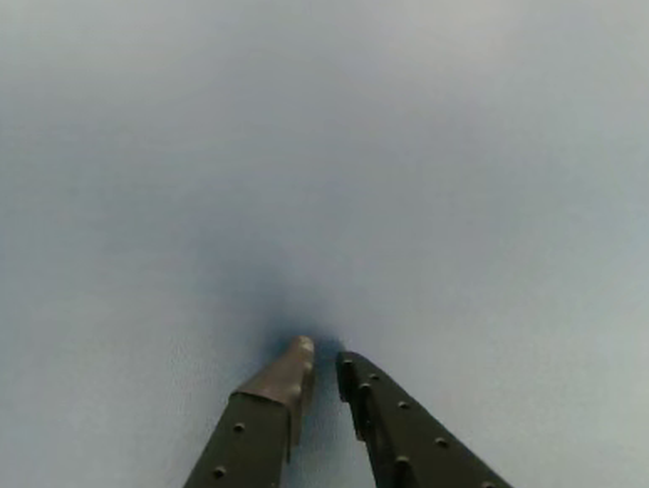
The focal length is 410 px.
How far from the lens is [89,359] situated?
118 mm

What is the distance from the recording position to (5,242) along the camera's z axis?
11.2cm

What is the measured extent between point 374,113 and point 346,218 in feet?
0.109

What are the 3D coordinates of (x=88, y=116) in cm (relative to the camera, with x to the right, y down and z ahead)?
(-7.2, -3.9, 11.3)

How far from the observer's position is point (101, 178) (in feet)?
0.377

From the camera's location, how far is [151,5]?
0.114m

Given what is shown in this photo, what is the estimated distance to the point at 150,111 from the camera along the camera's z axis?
0.381 ft

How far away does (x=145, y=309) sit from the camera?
0.119 metres

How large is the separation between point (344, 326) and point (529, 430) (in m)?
0.061

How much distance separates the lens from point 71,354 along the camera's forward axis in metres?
0.117

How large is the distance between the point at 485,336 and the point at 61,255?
12.8 cm

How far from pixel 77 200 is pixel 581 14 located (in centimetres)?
16.4

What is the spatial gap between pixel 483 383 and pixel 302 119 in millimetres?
94

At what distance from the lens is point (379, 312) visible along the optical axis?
12.9 centimetres

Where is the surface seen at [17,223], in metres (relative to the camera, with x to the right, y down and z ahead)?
(-0.093, -0.005, 0.112)

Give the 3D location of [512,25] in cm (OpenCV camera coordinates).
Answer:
(5.6, -6.6, 12.9)

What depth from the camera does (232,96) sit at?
11.9 cm
